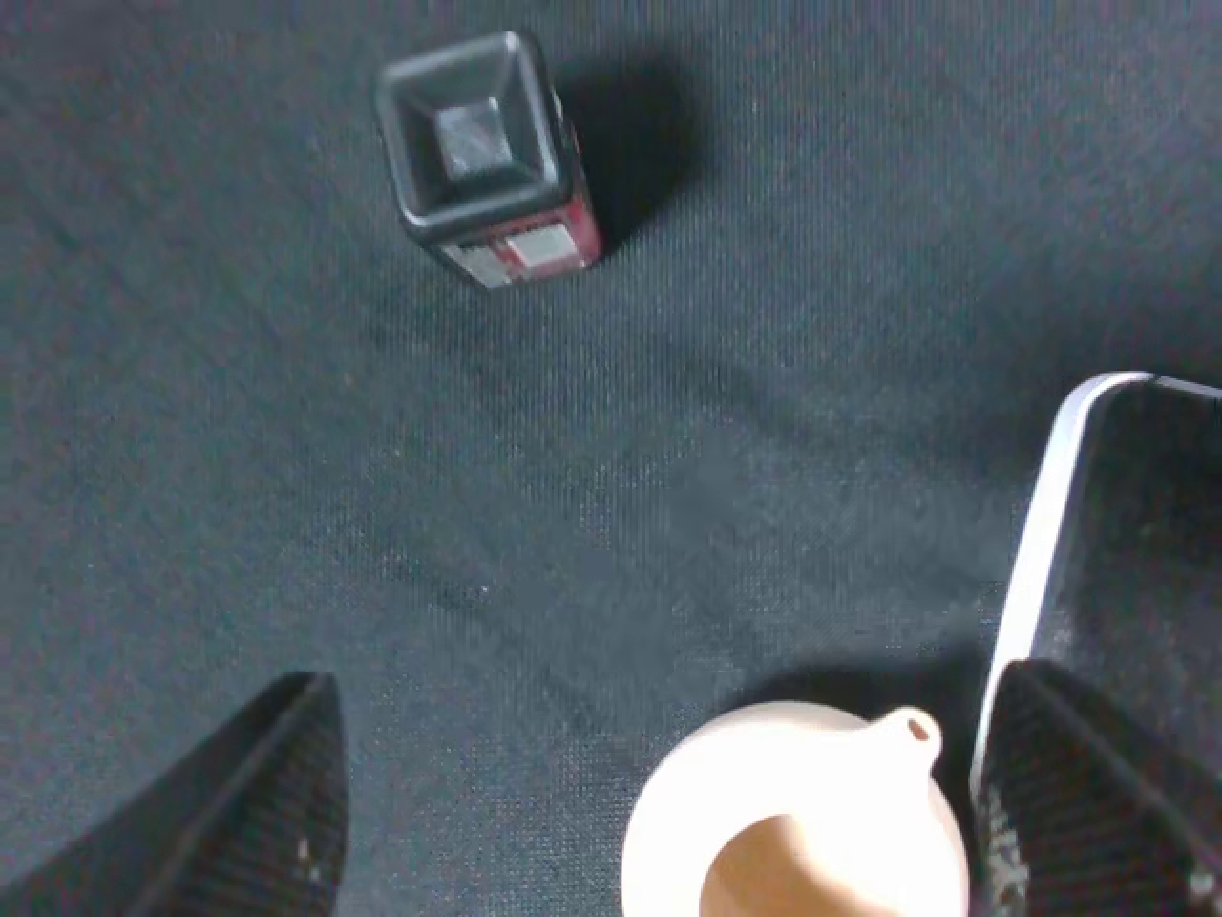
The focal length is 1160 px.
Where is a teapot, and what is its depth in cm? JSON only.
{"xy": [804, 841], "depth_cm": 32.1}
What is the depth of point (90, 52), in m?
0.355
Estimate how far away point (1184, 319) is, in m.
0.325
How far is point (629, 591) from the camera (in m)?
0.337
